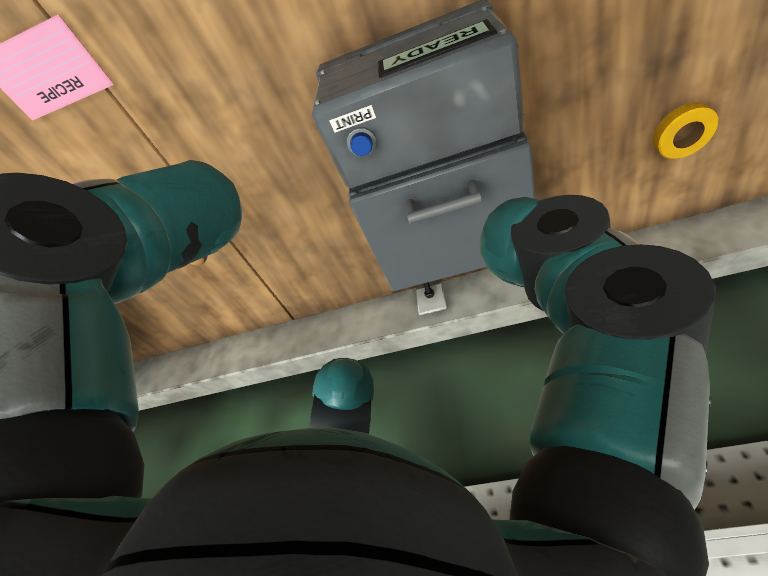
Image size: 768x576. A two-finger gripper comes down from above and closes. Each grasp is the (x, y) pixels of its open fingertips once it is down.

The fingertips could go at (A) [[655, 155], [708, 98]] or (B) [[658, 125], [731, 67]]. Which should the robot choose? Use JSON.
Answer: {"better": "A", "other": "finger_hits_object"}

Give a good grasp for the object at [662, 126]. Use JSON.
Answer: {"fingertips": [[651, 155], [714, 99]]}

